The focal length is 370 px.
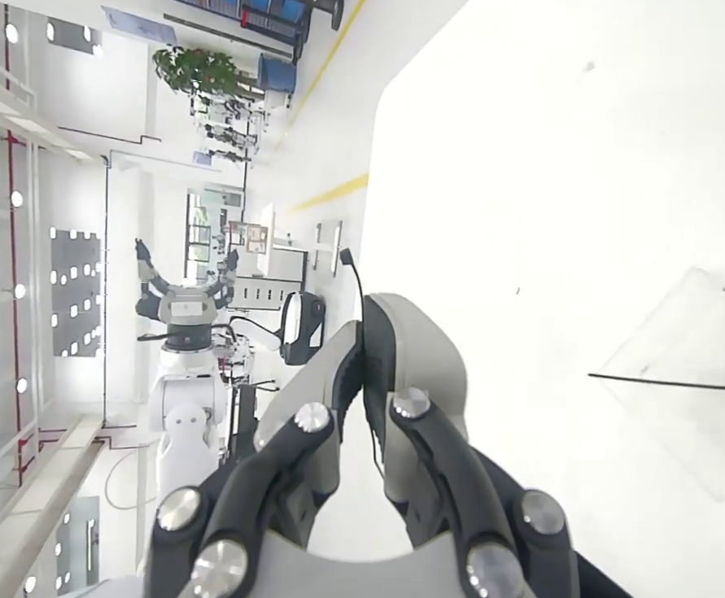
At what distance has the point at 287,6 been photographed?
434.4cm

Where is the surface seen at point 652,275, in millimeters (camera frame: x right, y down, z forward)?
(210, -16, 263)

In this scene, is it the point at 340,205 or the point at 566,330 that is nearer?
the point at 566,330

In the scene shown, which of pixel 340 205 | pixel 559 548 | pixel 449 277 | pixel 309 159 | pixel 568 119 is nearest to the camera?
pixel 559 548

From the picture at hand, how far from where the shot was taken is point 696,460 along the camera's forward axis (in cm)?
22.9

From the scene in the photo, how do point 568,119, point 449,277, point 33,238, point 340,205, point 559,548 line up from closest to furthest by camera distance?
point 559,548 → point 568,119 → point 449,277 → point 340,205 → point 33,238

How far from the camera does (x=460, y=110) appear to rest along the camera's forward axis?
502mm

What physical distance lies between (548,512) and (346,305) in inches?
106.00

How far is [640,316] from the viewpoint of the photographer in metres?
0.27

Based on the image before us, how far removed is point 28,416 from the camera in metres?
5.74

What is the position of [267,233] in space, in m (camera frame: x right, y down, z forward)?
(-0.763, -0.519, 2.945)

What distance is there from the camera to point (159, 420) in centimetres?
50.1

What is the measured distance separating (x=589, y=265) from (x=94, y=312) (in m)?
7.55

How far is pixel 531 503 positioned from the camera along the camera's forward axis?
70 mm

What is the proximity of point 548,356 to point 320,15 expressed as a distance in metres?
4.97

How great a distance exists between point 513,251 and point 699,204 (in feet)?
0.53

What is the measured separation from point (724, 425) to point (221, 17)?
18.622 ft

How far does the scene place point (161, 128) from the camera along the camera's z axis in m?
6.23

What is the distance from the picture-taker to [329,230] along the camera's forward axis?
131.03 inches

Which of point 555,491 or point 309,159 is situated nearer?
point 555,491

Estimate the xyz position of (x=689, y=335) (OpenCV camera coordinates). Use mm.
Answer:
(217, 25, 239)

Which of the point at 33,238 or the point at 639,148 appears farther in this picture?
the point at 33,238

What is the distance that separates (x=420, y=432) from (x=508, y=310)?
1.124ft
